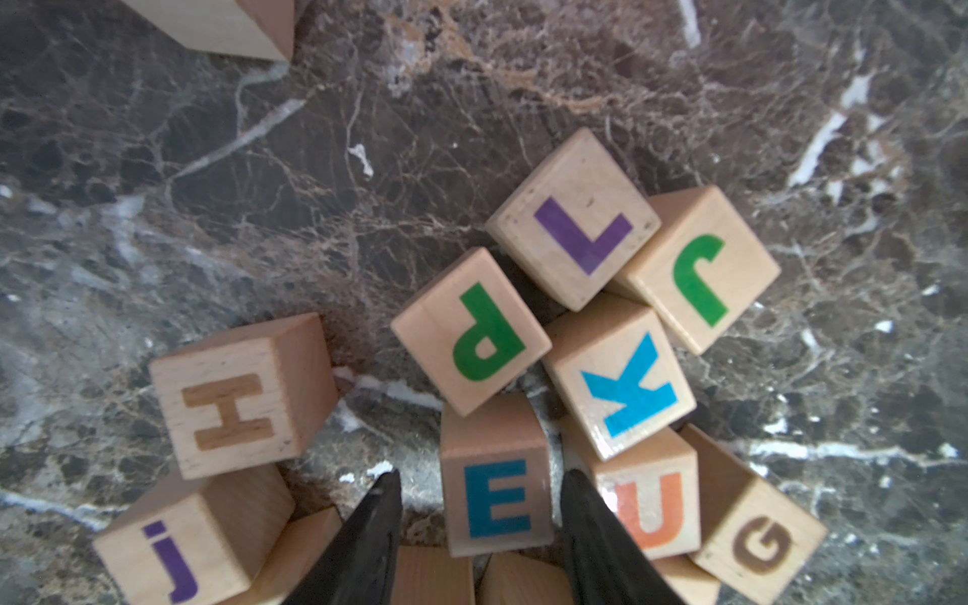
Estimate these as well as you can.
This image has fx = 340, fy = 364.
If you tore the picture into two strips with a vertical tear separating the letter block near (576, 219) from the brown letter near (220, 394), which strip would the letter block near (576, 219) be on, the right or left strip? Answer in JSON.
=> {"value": "right"}
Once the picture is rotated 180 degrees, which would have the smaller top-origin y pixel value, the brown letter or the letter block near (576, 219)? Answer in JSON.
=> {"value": "the brown letter"}
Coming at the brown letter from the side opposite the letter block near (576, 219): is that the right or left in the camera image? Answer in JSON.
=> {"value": "left"}
